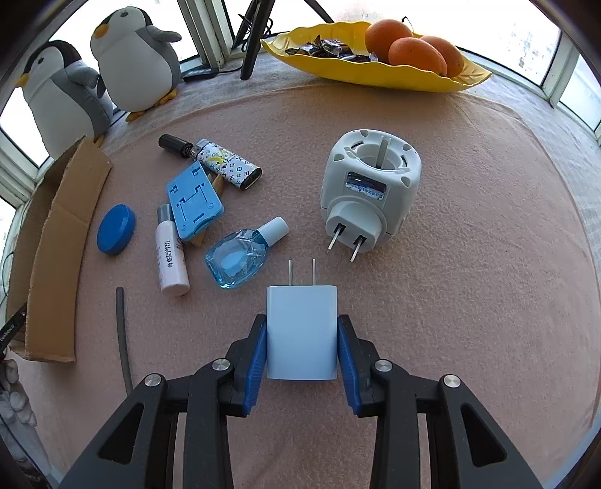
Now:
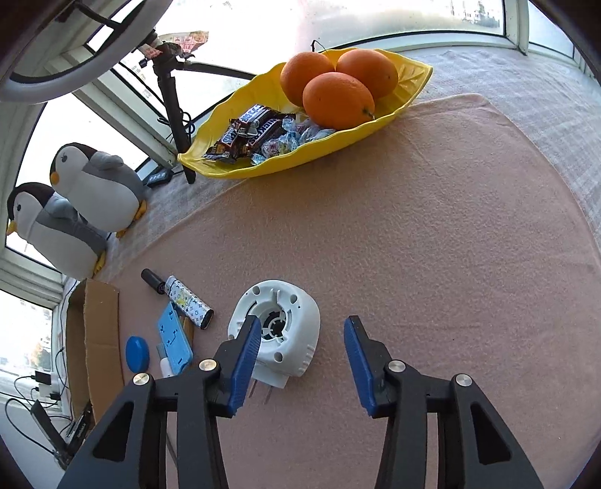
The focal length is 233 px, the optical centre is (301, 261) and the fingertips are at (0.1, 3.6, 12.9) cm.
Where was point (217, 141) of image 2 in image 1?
[299, 47]
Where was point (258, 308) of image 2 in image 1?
[363, 149]
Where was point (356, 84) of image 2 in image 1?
[437, 53]
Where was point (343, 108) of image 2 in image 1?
[427, 64]
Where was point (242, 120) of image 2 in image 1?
[327, 42]
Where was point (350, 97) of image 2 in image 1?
[433, 58]
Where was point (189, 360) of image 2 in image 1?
[216, 218]
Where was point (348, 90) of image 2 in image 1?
[432, 53]
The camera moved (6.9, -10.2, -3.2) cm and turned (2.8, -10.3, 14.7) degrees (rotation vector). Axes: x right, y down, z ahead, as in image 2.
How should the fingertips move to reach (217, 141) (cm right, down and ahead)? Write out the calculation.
Same point in image 1: (299, 47)
Lens distortion: too large to triangulate
Depth ~ 24.2 cm
Right of the camera ~ -10.2 cm
Down from the camera ~ -14.6 cm
From the fingertips = (right, down, depth) - fingertips = (-10.2, -14.6, 24.2) - (0.1, 3.6, 12.9) = (-10.3, -18.2, 11.3) cm
If I closed now, would that point be between the fingertips? no
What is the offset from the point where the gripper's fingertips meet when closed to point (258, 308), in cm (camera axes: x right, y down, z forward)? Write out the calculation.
Same point in image 1: (363, 149)
Lens distortion: too large to triangulate
Depth ~ 15.0 cm
Right of the camera = (x - centre x) * depth / focal length = (258 - 301) * 15.0 / 233 = -2.8 cm
Down from the camera = (y - centre y) * depth / focal length = (308 - 261) * 15.0 / 233 = 3.0 cm
From the fingertips = (right, down, depth) - fingertips = (-2.8, 3.0, 15.0) - (0.1, 3.6, 12.9) = (-2.9, -0.6, 2.1) cm
If I closed now, would that point be between the fingertips? no
